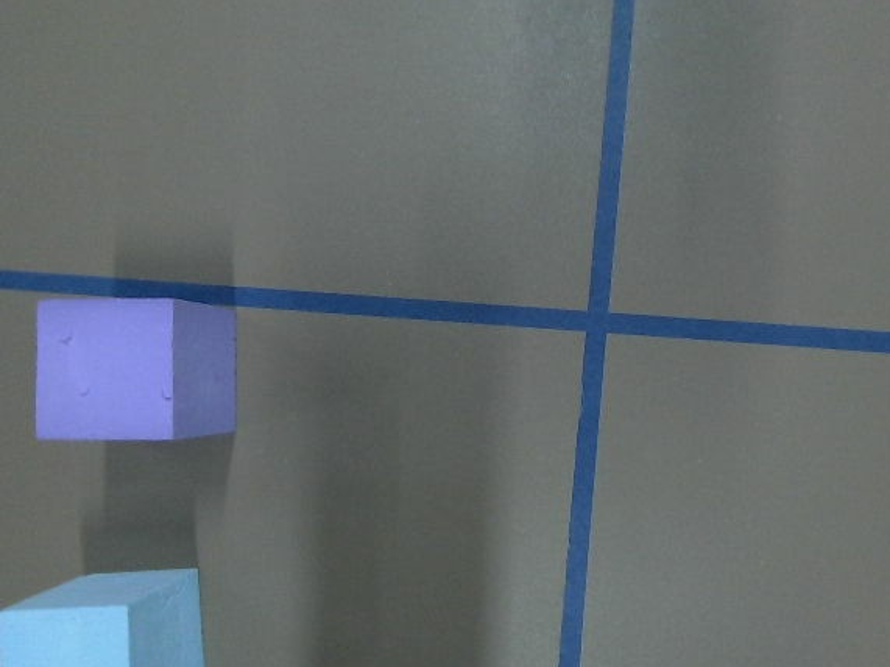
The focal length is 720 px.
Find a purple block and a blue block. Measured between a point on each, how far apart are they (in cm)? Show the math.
Purple block: at (134, 370), depth ≈ 30.4 cm
Blue block: at (102, 655), depth ≈ 29.9 cm
Offset across the image ≈ 12.0 cm
Depth offset = 30.4 - 29.9 = 0.5 cm
Straight-line distance = sqrt(offset across the image^2 + depth offset^2) = sqrt(12.0^2 + 0.5^2) = 12.0 cm
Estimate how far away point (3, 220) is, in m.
0.37
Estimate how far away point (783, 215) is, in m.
0.35
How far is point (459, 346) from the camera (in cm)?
35.5
